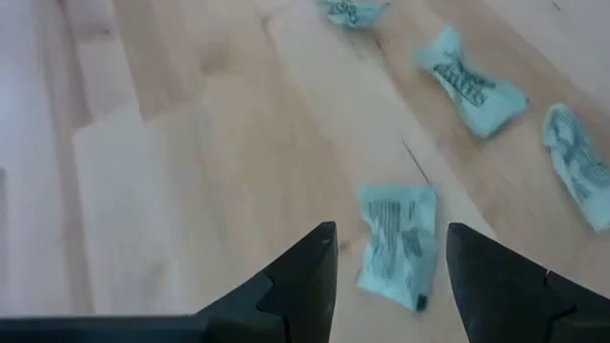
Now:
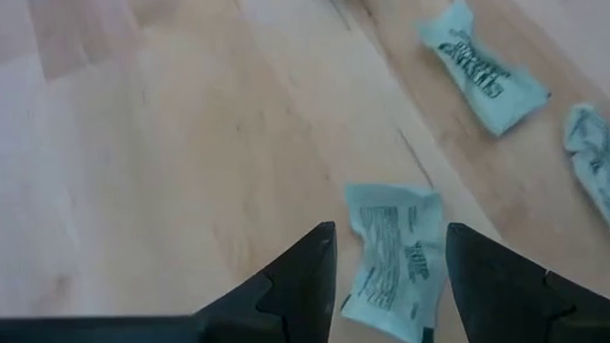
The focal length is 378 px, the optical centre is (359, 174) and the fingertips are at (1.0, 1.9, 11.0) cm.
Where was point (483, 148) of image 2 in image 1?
[473, 149]
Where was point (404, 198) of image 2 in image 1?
[406, 194]
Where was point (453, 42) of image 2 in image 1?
[445, 62]
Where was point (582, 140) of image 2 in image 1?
[556, 136]
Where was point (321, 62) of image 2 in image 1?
[339, 89]
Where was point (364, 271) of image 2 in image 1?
[370, 251]
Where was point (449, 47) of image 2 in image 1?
[442, 67]
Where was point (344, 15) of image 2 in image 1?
[358, 48]
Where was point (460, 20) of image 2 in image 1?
[451, 43]
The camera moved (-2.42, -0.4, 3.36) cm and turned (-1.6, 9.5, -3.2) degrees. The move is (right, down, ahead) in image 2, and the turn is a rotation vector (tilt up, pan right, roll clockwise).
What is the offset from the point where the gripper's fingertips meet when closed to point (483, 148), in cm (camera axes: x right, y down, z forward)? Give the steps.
In image 1: (473, 149)
Lens distortion: small
Without the rotation = (473, 149) rotated by (1.6, -9.5, 3.2) degrees = (409, 144)
Disparity in x = 409 − 483 = -74 px
Pixels from centre = 409 − 359 = 50 px
Depth = (focal length × move right − pixels from centre × move ahead) / disparity = (378 × (-2.42) − 50 × 3.36) / (-74) = (-914.76 − 168) / (-74) = -1082.76 / (-74) = 14.6 cm
Right of the camera = (x − centre x) × depth / focal length = (483 − 359) × 14.6 / 378 = 4.8 cm
Down from the camera = (y − centre y) × depth / focal length = (148 − 174) × 14.6 / 378 = -1.0 cm
From the fingertips = (right, down, depth) − fingertips = (4.8, -1.0, 14.6) − (1.0, 1.9, 11.0) = (3.8, -2.9, 3.6) cm
Would closing now pinch that exact spot? no
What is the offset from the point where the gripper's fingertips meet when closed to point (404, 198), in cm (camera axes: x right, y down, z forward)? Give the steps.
In image 1: (406, 194)
Lens distortion: small
Without the rotation = (406, 194) rotated by (1.6, -9.5, 3.2) degrees = (342, 184)
Disparity in x = 342 − 404 = -62 px
Pixels from centre = 342 − 359 = -17 px
Depth = (focal length × move right − pixels from centre × move ahead) / disparity = (378 × (-2.42) − (-17) × 3.36) / (-62) = (-914.76 − (-57.12)) / (-62) = -857.64 / (-62) = 13.8 cm
Right of the camera = (x − centre x) × depth / focal length = (404 − 359) × 13.8 / 378 = 1.6 cm
Down from the camera = (y − centre y) × depth / focal length = (198 − 174) × 13.8 / 378 = 0.9 cm
From the fingertips = (right, down, depth) − fingertips = (1.6, 0.9, 13.8) − (1.0, 1.9, 11.0) = (0.6, -1.0, 2.8) cm
Would closing now pinch that exact spot? no
